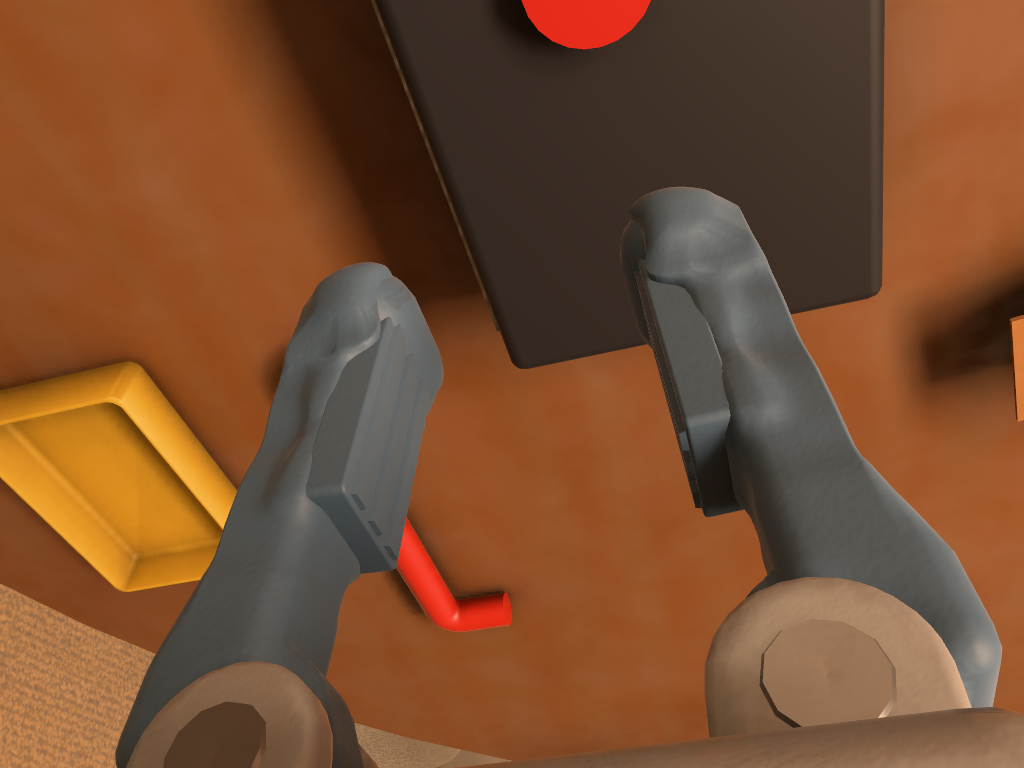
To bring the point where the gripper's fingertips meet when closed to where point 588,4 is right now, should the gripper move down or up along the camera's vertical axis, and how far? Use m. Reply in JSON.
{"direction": "up", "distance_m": 0.089}

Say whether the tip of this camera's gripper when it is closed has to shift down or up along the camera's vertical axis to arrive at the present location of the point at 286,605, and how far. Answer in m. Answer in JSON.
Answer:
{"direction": "down", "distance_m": 0.035}

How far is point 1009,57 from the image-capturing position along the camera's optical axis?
308 millimetres

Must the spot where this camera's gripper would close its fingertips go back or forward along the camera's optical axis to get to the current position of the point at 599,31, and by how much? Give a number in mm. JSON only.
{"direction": "forward", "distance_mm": 112}

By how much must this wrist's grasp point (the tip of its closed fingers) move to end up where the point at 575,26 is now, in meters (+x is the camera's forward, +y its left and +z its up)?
(0.111, -0.015, 0.085)

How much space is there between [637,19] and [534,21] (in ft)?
0.092

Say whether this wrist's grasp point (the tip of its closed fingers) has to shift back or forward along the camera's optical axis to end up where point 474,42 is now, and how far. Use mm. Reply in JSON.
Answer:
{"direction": "forward", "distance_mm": 124}

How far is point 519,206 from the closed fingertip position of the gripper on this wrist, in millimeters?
167

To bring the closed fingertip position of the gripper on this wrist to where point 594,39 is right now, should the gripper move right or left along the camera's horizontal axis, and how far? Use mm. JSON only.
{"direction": "right", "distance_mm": 21}

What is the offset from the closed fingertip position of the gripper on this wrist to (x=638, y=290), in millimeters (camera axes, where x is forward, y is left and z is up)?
(-11, -14, 0)

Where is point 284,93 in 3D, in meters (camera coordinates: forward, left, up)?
(0.320, 0.085, 0.109)

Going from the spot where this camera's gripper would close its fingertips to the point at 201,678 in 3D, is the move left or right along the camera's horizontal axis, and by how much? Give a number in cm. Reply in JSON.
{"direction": "left", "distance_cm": 3.1}

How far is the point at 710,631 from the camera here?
56.9 cm

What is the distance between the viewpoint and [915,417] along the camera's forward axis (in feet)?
1.416

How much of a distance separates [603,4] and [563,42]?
1.4 cm

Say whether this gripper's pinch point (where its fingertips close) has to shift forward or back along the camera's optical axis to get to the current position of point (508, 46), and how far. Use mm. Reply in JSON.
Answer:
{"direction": "forward", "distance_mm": 125}

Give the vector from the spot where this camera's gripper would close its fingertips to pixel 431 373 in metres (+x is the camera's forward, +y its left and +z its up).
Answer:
(0.000, 0.014, -0.011)

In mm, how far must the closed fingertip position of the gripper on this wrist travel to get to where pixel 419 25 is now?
153

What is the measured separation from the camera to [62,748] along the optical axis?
0.822m

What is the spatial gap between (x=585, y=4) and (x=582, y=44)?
0.011 metres
